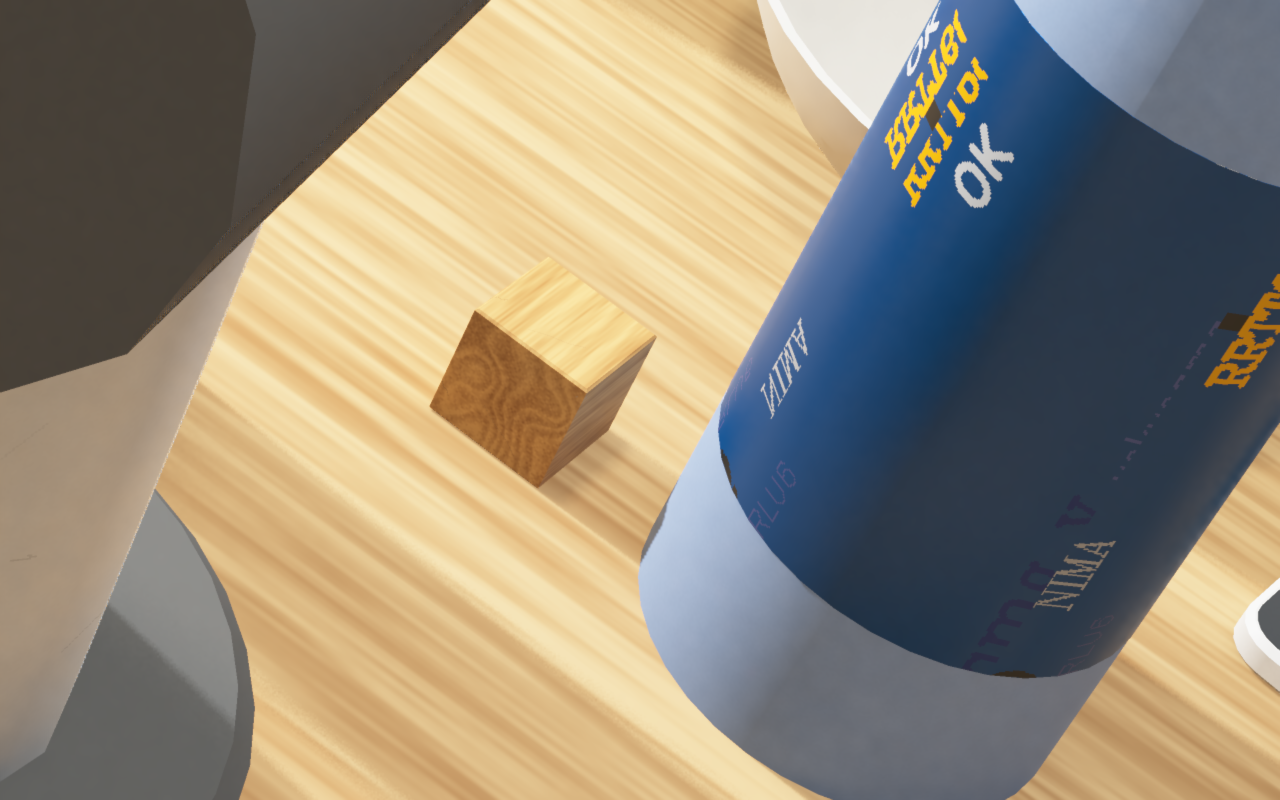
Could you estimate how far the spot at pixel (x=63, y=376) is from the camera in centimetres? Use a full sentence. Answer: The picture puts the spot at pixel (x=63, y=376) at a depth of 43.3cm.
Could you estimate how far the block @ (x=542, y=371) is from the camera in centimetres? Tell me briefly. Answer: The picture puts the block @ (x=542, y=371) at a depth of 63.6cm.
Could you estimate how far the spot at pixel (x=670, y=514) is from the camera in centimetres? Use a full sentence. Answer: The picture puts the spot at pixel (x=670, y=514) at a depth of 63.3cm.
